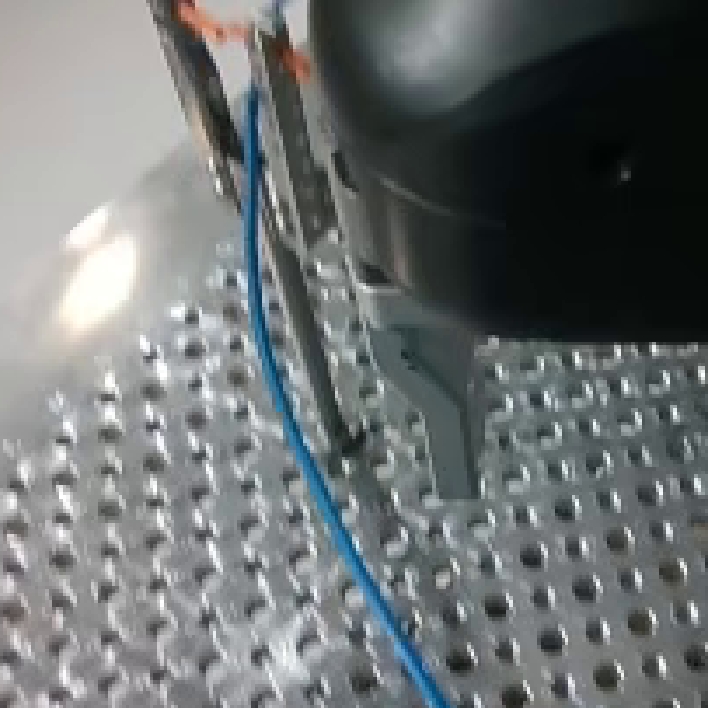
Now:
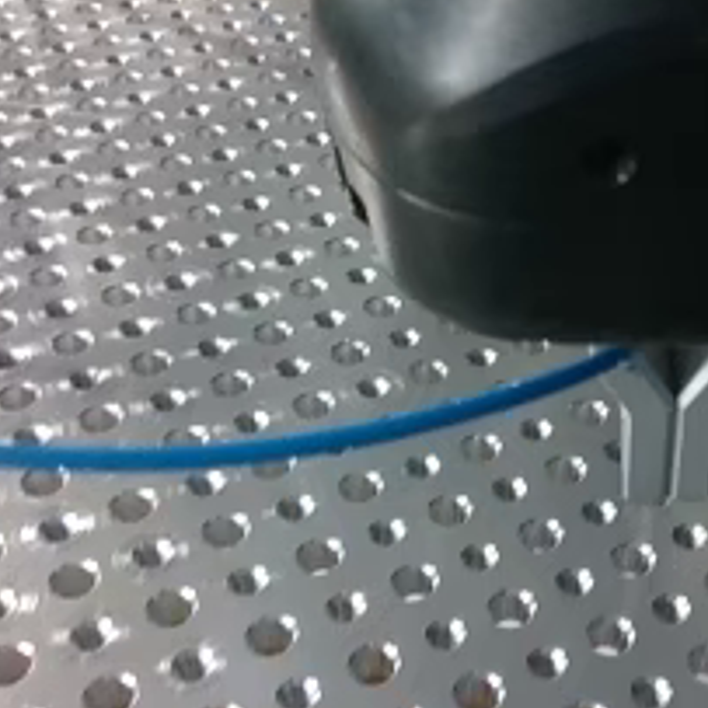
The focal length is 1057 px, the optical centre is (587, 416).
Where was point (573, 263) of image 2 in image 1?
on the gripper
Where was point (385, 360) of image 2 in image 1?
out of view
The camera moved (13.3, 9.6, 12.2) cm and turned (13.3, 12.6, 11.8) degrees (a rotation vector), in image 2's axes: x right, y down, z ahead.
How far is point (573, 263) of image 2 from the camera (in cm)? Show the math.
In image 1: it moves with the camera, so can't triangulate
Depth ≈ 8.4 cm
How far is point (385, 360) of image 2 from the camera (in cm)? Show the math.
In image 1: out of view, so can't triangulate
Depth ≈ 25.5 cm
